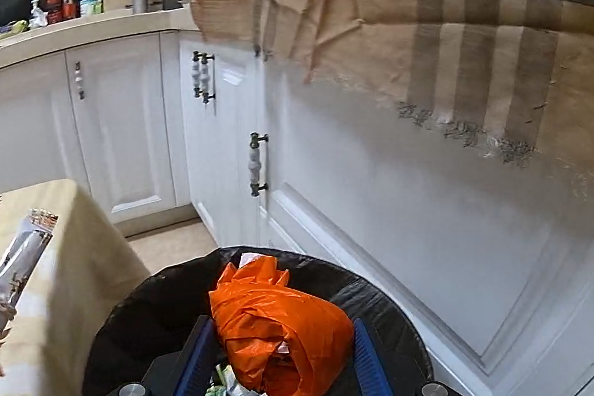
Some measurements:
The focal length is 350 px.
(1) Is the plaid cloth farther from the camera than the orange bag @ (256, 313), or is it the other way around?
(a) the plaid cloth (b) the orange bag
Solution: (a) the plaid cloth
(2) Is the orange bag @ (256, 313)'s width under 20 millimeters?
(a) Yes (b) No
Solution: (b) No
